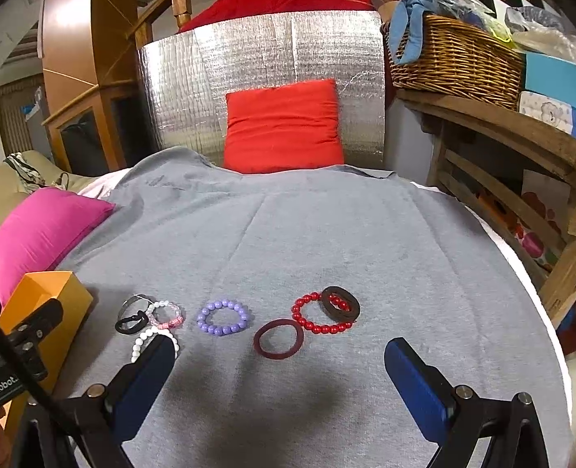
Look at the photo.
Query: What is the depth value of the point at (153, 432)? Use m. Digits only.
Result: 0.156
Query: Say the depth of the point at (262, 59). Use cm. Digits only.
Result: 80.2
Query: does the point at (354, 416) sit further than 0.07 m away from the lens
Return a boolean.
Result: True
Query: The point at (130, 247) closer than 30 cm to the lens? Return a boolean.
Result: False
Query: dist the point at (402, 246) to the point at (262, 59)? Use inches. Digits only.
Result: 34.0
